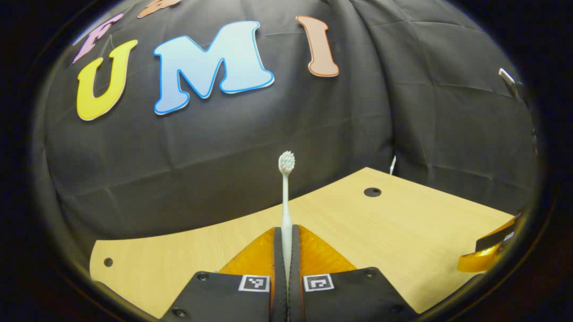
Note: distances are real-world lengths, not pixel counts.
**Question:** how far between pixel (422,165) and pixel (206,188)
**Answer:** 37 inches

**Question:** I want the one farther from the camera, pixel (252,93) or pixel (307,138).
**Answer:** pixel (307,138)

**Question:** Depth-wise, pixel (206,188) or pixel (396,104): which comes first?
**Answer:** pixel (206,188)

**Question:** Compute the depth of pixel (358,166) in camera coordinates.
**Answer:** 30 inches

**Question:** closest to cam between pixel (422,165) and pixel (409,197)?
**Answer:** pixel (409,197)

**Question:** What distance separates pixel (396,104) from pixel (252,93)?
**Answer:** 27 inches

